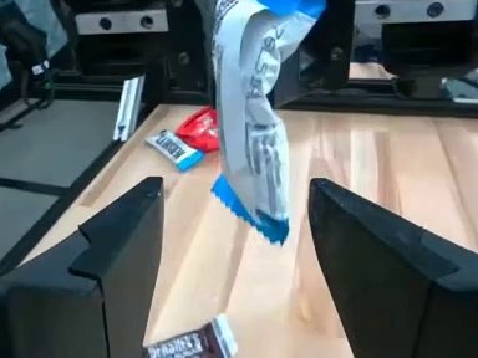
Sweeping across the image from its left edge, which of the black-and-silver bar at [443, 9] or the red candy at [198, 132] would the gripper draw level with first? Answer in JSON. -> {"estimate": "the red candy"}
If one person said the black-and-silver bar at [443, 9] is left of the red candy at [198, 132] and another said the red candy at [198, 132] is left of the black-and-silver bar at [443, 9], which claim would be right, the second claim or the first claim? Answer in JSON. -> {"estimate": "the second claim"}
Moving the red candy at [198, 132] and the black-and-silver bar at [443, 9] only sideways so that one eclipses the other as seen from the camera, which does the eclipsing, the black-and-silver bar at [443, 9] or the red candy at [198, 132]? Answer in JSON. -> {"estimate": "the black-and-silver bar"}
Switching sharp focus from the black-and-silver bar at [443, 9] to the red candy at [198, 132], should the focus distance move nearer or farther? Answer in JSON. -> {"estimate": "farther"}
